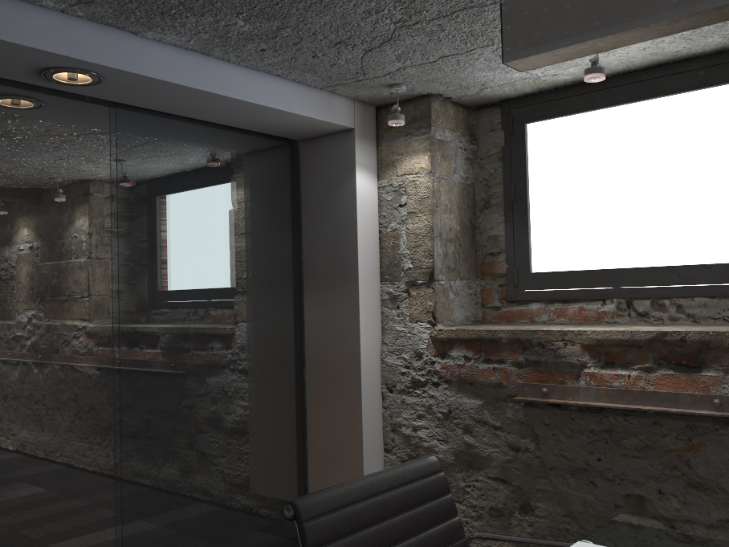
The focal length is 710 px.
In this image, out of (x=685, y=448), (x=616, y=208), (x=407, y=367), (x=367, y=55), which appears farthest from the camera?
(x=407, y=367)

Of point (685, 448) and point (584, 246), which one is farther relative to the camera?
point (584, 246)

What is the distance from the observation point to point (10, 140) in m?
2.56

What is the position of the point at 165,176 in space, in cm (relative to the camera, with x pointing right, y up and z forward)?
(-83, 41, 301)

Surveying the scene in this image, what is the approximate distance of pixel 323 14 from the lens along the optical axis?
92.4 inches

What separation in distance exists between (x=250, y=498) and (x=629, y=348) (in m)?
1.80

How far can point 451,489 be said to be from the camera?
3.15 metres

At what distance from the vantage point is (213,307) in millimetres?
3161

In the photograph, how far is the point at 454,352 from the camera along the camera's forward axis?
3.14 metres

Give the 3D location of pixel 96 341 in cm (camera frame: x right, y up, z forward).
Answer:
(-103, -26, 277)

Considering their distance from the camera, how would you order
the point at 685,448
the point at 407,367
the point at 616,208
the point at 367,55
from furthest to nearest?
the point at 407,367, the point at 616,208, the point at 367,55, the point at 685,448

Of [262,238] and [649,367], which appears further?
[262,238]

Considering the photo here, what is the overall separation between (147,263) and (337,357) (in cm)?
100

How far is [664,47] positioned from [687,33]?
0.49 feet

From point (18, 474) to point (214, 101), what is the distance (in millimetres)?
1559

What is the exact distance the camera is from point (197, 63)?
2683mm

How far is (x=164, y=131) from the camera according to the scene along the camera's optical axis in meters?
3.01

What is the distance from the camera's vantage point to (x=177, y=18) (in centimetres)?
236

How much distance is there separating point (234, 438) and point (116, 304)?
0.82 meters

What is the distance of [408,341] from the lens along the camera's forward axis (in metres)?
3.32

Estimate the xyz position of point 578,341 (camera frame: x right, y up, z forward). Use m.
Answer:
(0.83, -0.27, 2.76)

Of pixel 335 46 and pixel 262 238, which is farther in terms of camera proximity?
pixel 262 238

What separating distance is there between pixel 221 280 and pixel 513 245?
1.37 meters
